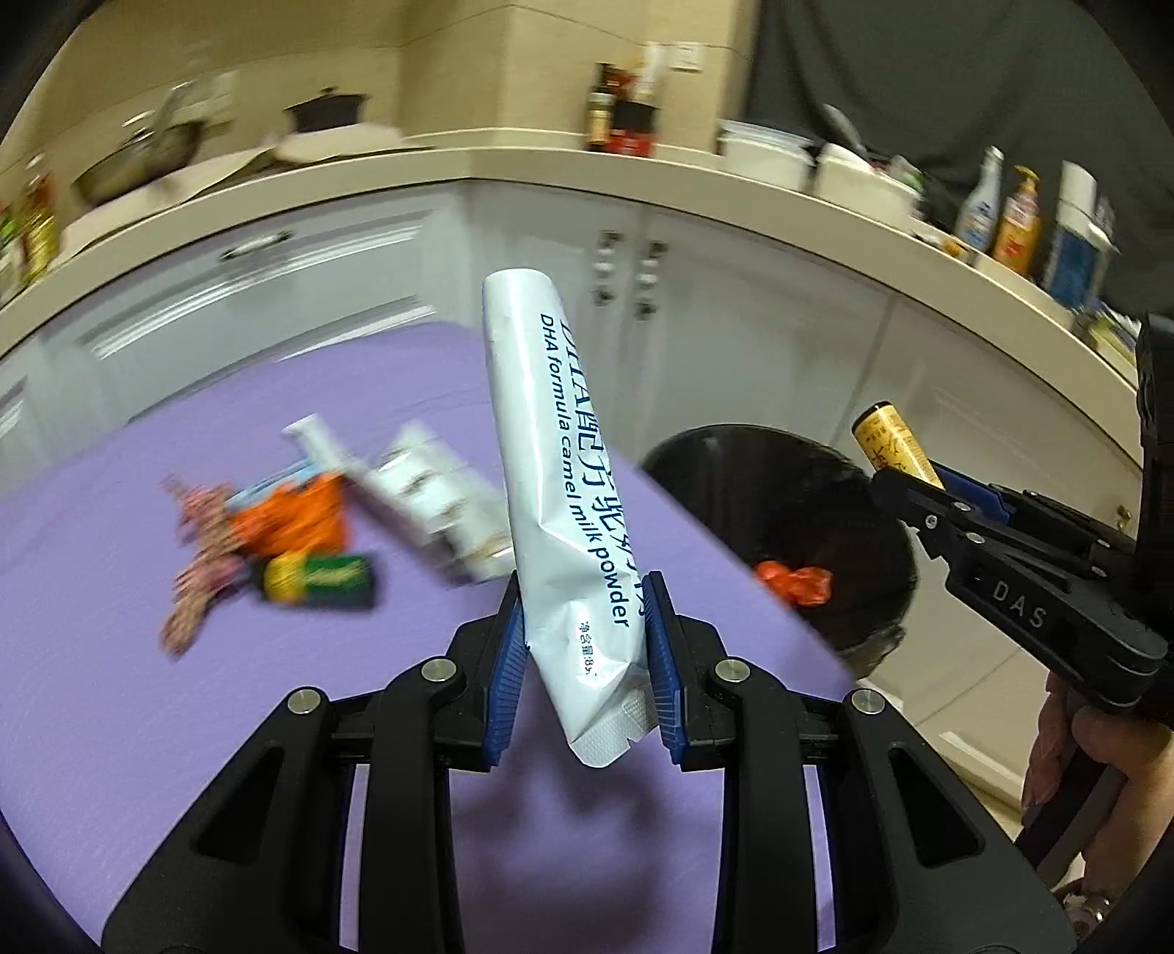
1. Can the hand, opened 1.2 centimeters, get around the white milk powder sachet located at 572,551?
no
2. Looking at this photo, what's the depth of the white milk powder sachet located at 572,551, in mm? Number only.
100
